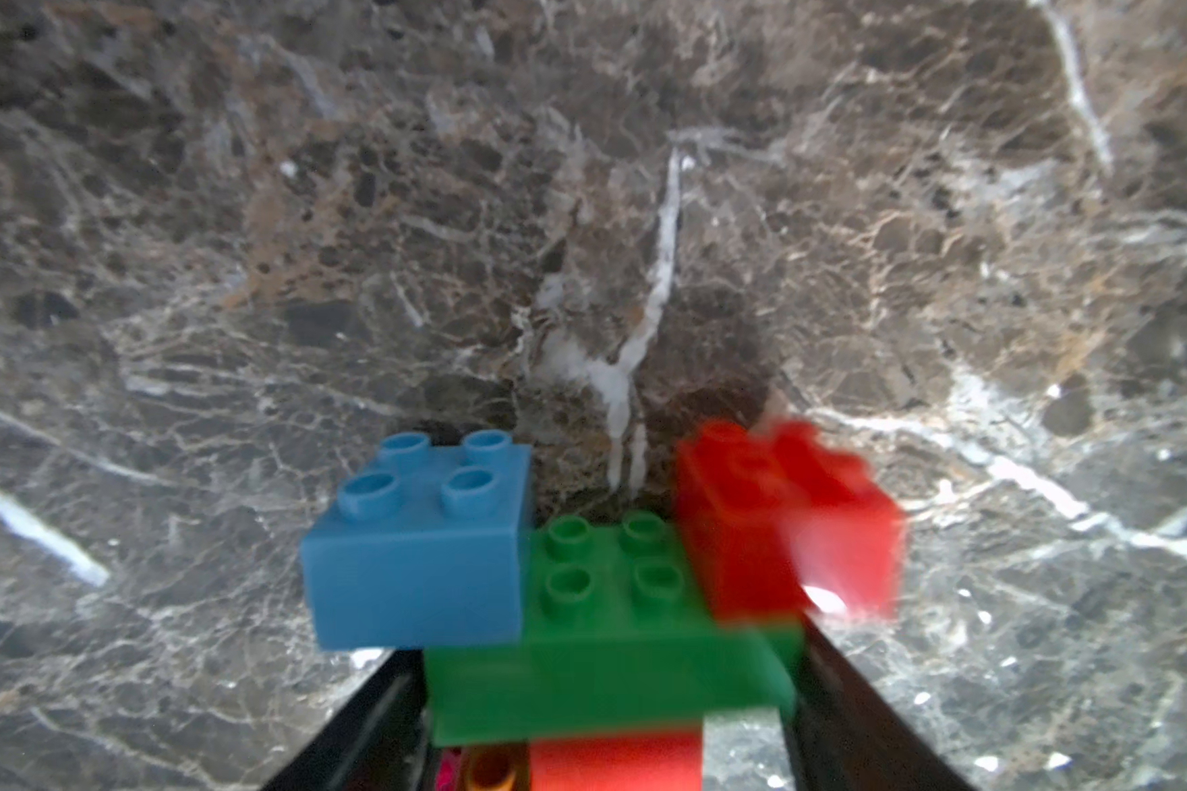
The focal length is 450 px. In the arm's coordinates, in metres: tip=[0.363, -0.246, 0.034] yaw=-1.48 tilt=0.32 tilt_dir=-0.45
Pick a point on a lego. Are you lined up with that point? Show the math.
Lego: at (599, 612)
Where the gripper would land: (606, 630)
Offset right in the picture: about -0.004 m
Offset up in the picture: about 0.015 m
Picture right, in the arm's axes = (cos(yaw), sin(yaw)) = (cos(-1.48), sin(-1.48)) = (0.091, -0.996)
Picture up, in the arm's axes = (-sin(yaw), cos(yaw)) = (0.996, 0.091)
Move = offset right * picture right + offset up * picture up = -0.004 * (0.091, -0.996) + 0.015 * (0.996, 0.091) = (0.015, 0.005) m
New position = tip + move = (0.363, -0.246) + (0.015, 0.005) = (0.378, -0.241) m
Length of the move = sqrt(0.015^2 + 0.005^2) = 0.016 m
Lined up (within 0.02 m)? 0.016 < 0.02, so yes
